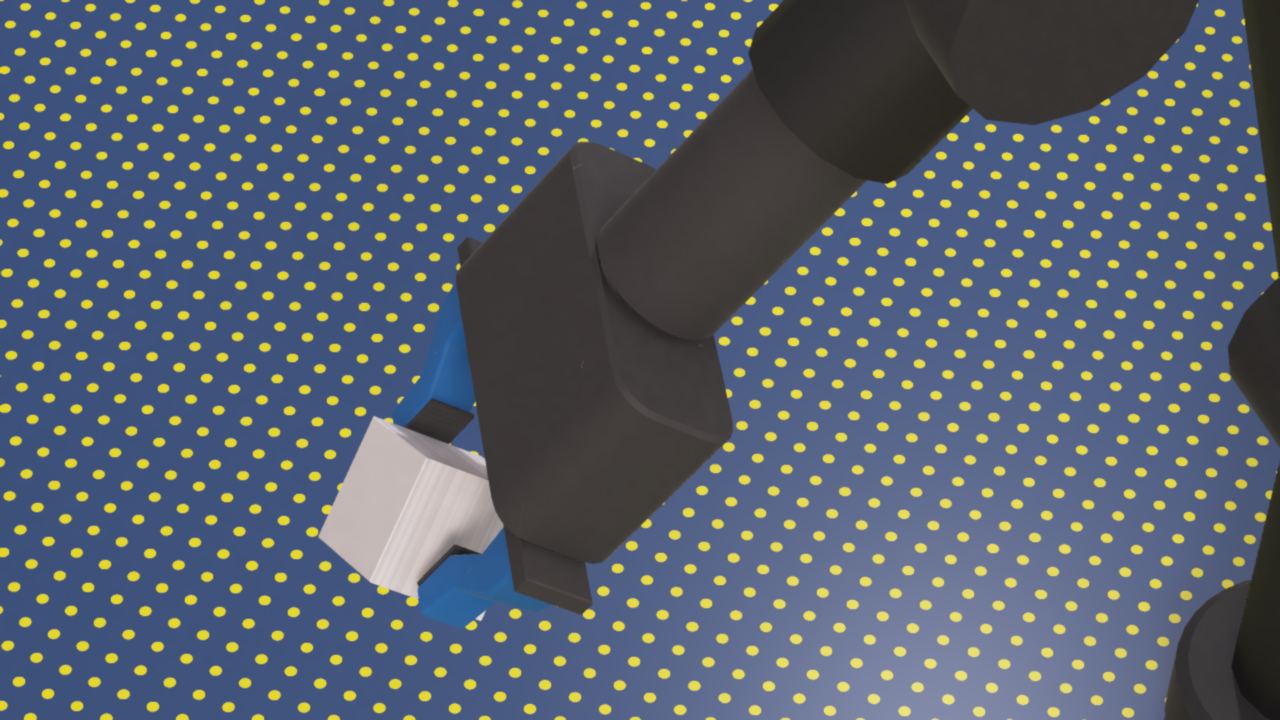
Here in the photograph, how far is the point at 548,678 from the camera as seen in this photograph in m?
1.389

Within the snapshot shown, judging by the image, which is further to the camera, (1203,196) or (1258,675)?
(1203,196)

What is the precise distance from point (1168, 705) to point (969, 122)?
299 millimetres

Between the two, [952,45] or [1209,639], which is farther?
[1209,639]

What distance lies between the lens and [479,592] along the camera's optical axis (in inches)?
41.42

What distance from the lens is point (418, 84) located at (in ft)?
5.190

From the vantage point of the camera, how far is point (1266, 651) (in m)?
1.326

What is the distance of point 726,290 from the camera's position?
102.3 centimetres

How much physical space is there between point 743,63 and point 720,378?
1.875 ft

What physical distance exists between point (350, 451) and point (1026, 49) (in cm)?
55.4

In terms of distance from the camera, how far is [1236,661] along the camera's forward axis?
135.2 centimetres

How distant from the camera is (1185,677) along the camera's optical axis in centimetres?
135.7

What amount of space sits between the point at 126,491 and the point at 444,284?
0.153 metres

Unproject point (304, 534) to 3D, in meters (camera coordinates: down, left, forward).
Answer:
(0.062, 0.120, 1.428)

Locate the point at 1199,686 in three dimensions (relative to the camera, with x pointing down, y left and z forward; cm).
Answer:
(11.1, -19.0, 135.3)

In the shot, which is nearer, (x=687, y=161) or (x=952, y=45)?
(x=952, y=45)

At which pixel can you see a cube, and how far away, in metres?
(409, 506), 1.077 metres

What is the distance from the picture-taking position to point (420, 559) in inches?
42.66
